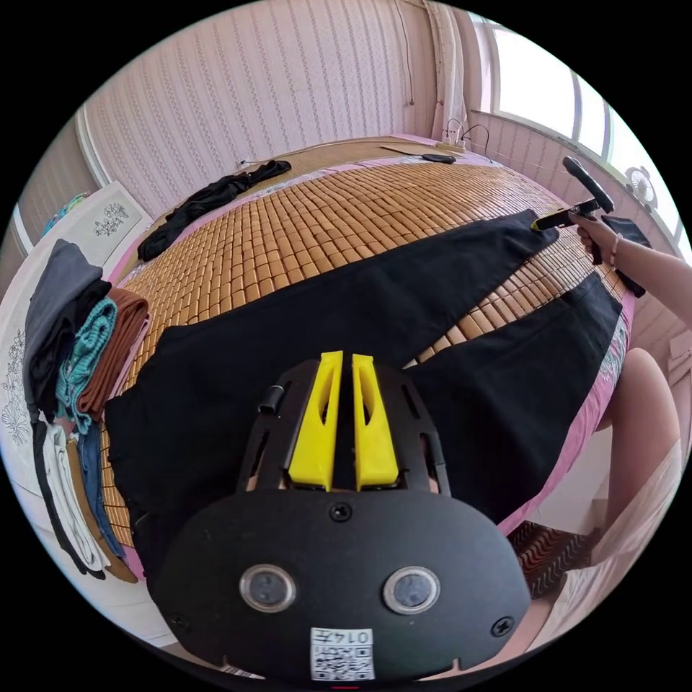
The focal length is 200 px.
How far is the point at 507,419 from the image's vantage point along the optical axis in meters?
0.178

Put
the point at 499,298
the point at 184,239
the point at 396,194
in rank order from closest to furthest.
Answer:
1. the point at 499,298
2. the point at 396,194
3. the point at 184,239

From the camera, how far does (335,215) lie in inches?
17.45

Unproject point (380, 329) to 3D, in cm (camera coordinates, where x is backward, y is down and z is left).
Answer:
(-26.1, -3.1, -4.3)

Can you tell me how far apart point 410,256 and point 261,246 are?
33.1 cm

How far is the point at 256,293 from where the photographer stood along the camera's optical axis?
334mm

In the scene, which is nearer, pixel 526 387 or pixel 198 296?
pixel 526 387

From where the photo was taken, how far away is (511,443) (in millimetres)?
167

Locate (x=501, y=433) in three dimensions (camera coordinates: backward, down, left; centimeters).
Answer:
(-17.4, 8.9, -16.9)

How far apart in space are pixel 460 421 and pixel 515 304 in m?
0.234

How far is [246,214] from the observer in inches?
21.09

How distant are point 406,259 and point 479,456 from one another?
0.317 metres

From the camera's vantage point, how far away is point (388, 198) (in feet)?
1.521

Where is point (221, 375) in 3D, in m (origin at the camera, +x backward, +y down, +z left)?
(-0.237, 0.030, 0.167)

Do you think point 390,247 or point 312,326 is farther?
point 390,247

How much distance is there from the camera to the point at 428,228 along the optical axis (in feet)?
1.265

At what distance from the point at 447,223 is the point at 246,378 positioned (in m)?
0.525

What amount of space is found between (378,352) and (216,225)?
752mm

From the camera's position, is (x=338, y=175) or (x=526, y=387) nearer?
(x=526, y=387)

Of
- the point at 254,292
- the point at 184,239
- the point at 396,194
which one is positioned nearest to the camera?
the point at 254,292

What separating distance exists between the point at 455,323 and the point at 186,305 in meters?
0.525

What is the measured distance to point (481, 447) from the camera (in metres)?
0.176

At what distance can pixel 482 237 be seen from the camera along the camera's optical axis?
345 millimetres
